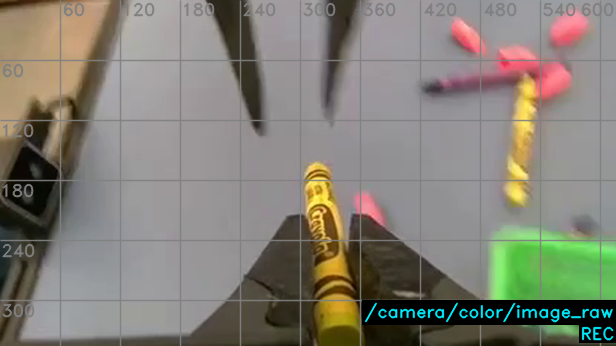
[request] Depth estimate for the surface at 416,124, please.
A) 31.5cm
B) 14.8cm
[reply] A
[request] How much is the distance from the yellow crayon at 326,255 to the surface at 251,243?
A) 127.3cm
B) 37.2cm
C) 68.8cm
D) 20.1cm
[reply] D
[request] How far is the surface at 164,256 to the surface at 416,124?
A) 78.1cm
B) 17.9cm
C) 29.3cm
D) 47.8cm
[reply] B
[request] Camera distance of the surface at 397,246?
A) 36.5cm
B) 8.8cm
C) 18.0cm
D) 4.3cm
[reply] B
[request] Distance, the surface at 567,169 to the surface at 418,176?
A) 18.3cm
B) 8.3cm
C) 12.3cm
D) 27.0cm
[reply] B
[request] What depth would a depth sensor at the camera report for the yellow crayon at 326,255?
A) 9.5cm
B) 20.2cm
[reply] A
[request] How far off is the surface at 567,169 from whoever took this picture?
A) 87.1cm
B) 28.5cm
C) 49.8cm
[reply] B
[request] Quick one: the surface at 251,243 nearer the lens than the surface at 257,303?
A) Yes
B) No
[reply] B
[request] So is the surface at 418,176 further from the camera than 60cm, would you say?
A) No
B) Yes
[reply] A
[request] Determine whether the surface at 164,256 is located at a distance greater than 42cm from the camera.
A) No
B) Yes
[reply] A
